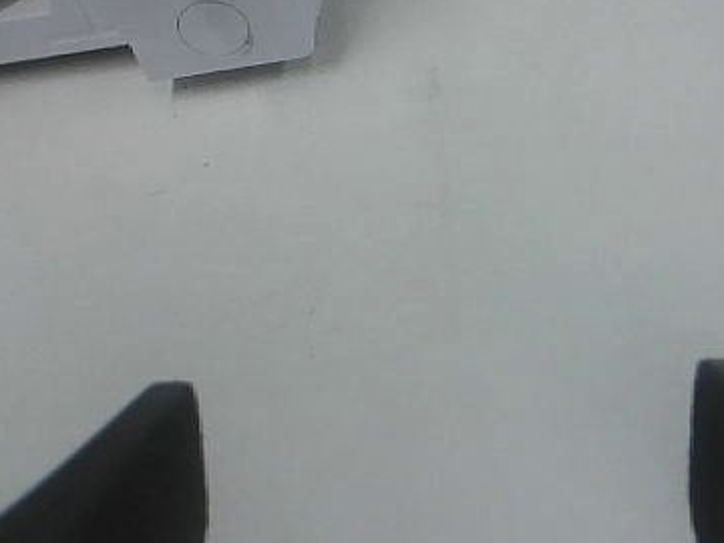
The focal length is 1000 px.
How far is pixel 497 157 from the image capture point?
0.469 meters

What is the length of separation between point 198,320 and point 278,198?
0.073 m

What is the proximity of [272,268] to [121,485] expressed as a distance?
0.362 m

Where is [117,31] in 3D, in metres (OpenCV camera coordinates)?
(-0.124, -0.122, 0.513)

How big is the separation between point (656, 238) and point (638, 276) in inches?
0.86

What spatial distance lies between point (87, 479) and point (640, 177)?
1.261 ft

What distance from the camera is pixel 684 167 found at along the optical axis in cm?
44.3

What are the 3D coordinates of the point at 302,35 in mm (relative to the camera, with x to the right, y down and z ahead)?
(-30, -120, 505)

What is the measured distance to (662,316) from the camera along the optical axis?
40.1 cm

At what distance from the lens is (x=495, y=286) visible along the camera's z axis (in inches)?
16.76

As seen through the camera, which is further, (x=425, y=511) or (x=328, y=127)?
(x=328, y=127)

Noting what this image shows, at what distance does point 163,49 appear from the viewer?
1.676 ft

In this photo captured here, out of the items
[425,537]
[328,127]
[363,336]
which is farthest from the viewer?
[328,127]

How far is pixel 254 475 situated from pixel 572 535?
121mm

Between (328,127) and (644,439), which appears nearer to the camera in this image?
(644,439)

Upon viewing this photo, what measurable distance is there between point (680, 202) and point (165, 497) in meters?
0.366

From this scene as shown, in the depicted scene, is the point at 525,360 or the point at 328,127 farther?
the point at 328,127

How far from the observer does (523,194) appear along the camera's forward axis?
45.2 cm

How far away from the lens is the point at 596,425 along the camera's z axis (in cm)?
37.9

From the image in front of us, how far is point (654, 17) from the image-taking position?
50.6 centimetres

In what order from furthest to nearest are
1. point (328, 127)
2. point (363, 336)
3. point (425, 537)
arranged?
point (328, 127) → point (363, 336) → point (425, 537)

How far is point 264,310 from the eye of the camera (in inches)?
17.46

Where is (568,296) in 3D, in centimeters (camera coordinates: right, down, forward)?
(8.5, 1.1, 41.5)
